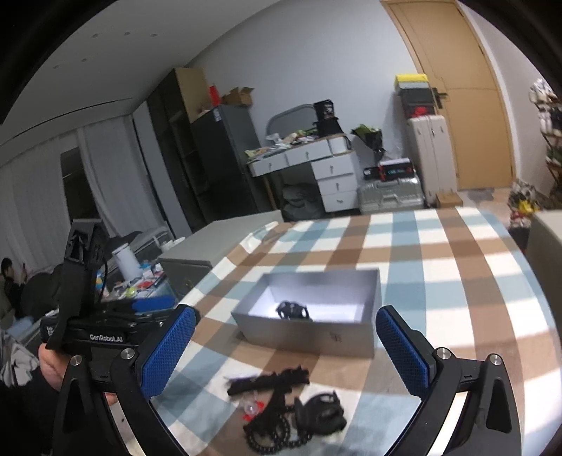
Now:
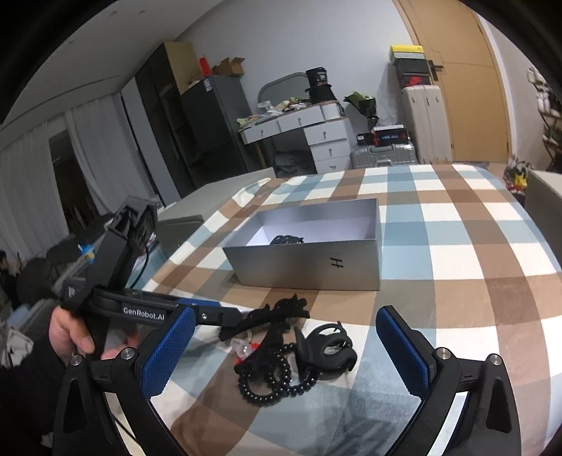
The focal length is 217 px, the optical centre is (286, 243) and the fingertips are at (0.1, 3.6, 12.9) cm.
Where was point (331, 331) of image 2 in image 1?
[326, 399]
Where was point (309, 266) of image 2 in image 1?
[311, 337]
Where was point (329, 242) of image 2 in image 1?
[330, 323]
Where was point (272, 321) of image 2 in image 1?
[276, 386]
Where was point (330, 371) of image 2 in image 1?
[323, 433]
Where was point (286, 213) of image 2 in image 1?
[292, 277]
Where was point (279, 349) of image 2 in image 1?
[281, 410]
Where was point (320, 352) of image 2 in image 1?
[316, 418]
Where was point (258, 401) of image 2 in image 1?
[262, 450]
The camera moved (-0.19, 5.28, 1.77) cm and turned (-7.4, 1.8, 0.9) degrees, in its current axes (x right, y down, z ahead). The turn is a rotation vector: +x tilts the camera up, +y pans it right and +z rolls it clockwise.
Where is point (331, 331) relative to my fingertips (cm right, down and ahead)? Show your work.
Same point in image 1: (326, 399)
Lens distortion: too large to triangulate
Depth ≈ 18.7 cm
Right of the camera ≈ 4.1 cm
Down from the camera ≈ 8.1 cm
From the fingertips = (right, down, depth) - fingertips = (4.1, 8.1, 18.7) - (0.1, 3.6, 12.9) = (4.0, 4.5, 5.8) cm
Is that point where the fingertips would close? no
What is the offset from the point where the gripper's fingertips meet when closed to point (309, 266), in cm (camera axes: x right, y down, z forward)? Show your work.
Same point in image 1: (311, 337)
Lens distortion: too large to triangulate
Depth ≈ 22.5 cm
Right of the camera = (x - centre x) * depth / focal length = (309 - 286) * 22.5 / 217 = 2.4 cm
Down from the camera = (y - centre y) * depth / focal length = (266 - 243) * 22.5 / 217 = 2.4 cm
From the fingertips = (right, down, depth) - fingertips = (2.4, 2.4, 22.5) - (0.1, 3.6, 12.9) = (2.3, -1.2, 9.6) cm
Is that point where the fingertips would close? no
